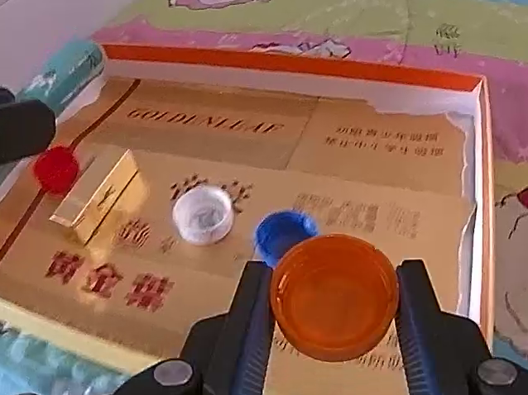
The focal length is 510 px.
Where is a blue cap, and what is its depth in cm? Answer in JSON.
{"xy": [285, 229], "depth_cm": 25.1}
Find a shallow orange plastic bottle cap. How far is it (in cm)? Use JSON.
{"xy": [335, 288], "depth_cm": 11.7}
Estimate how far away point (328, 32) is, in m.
0.44
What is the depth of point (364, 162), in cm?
30.3
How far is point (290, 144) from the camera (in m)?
0.32
